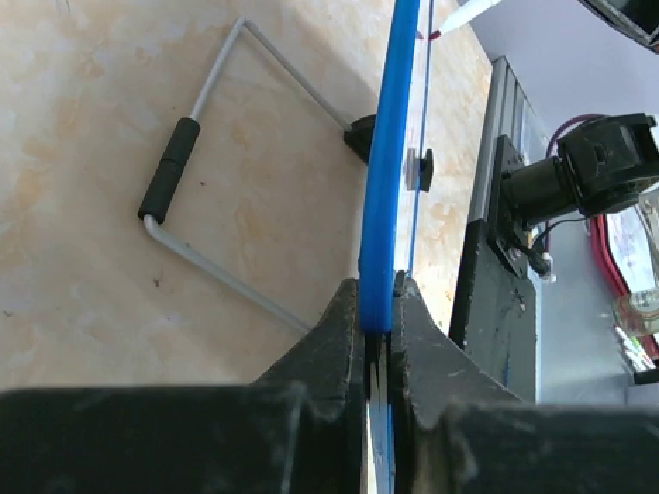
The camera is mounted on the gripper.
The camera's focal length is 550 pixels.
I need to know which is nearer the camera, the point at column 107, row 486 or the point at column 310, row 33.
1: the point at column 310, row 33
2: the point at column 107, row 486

2

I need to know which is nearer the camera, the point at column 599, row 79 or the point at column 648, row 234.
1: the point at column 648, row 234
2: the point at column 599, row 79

2

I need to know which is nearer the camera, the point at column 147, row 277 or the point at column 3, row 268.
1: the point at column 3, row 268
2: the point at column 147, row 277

1

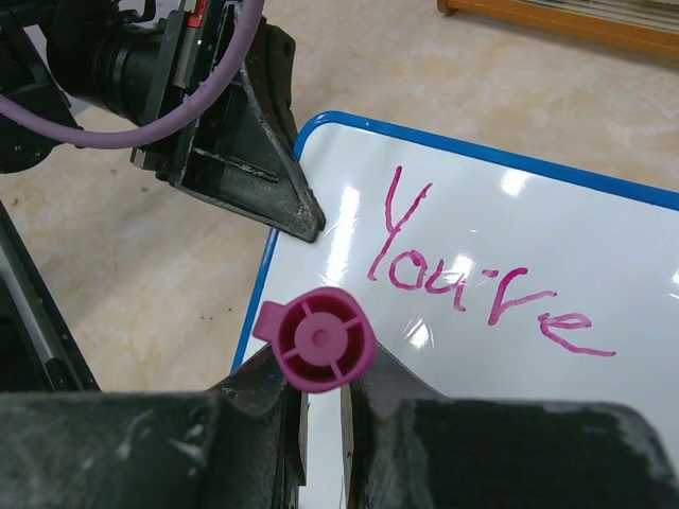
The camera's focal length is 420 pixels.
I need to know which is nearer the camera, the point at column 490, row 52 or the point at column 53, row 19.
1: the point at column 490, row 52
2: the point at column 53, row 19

2

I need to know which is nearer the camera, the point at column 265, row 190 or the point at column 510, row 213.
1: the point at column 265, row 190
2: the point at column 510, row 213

2

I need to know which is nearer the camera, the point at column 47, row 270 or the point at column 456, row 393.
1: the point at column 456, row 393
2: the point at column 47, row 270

1

